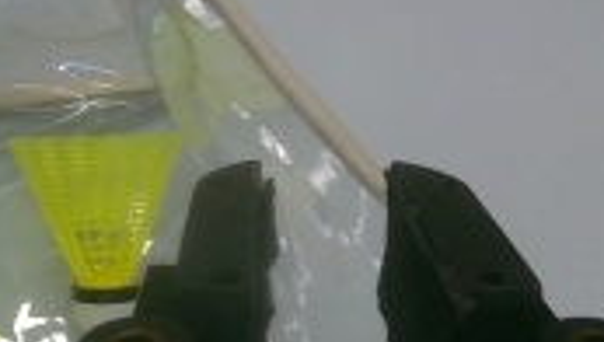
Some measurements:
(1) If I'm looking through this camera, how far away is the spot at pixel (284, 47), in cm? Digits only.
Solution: 38.6
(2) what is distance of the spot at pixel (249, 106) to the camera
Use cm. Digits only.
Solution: 35.7
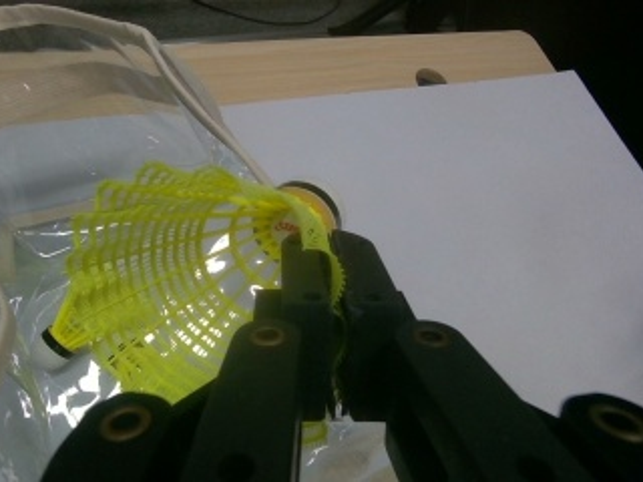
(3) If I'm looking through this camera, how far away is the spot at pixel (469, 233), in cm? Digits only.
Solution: 48.1
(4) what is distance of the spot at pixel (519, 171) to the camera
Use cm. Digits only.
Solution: 55.0
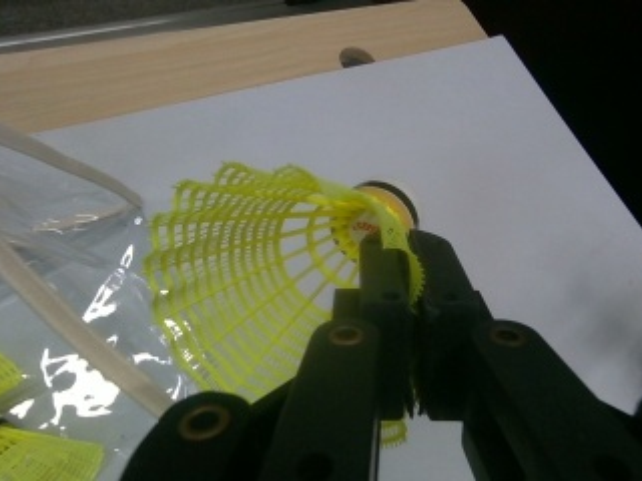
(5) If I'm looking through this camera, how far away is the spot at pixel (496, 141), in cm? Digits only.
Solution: 53.6
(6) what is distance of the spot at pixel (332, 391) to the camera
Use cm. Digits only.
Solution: 6.1
